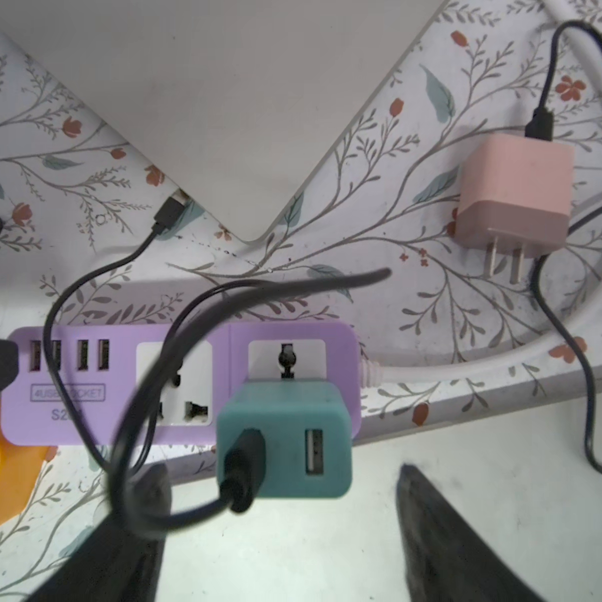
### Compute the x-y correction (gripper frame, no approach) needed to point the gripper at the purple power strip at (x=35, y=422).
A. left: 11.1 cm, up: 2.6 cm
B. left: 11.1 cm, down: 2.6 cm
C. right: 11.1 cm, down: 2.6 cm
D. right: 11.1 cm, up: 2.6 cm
B

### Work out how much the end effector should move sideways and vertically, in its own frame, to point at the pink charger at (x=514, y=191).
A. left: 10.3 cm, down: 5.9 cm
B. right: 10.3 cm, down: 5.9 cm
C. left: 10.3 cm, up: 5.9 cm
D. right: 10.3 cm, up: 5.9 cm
D

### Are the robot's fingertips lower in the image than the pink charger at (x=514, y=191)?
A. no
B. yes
B

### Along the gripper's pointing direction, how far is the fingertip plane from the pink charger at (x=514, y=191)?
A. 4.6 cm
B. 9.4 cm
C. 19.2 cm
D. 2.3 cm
B

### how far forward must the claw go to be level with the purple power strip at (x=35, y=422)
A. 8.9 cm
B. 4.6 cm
B

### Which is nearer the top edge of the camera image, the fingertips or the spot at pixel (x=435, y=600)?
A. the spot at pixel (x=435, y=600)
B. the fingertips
B

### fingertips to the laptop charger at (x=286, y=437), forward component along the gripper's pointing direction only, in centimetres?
0.8 cm

